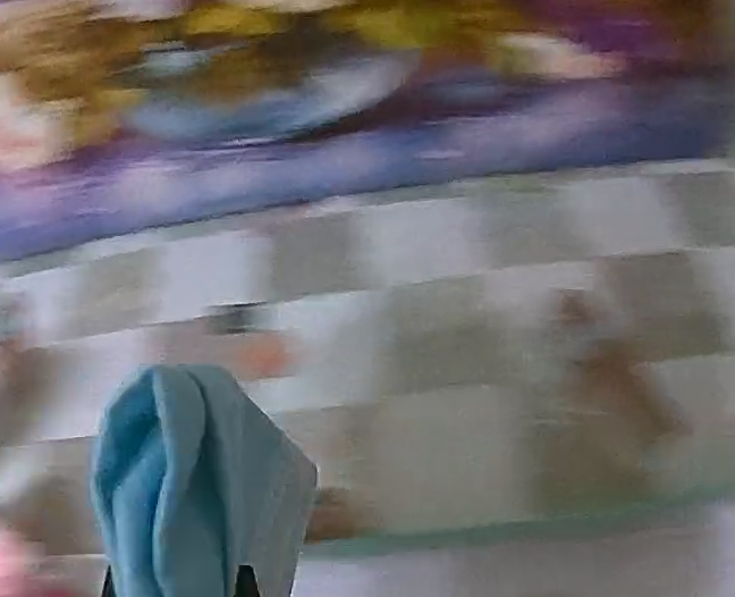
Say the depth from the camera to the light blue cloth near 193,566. The light blue cloth near 193,566 sits about 0.092m away.
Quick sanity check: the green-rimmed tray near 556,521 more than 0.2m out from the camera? yes
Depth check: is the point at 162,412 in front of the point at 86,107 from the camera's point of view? yes
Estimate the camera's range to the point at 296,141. Somewhere near 0.399m.
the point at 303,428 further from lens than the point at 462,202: no
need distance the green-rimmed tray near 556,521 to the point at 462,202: 0.195m or so.
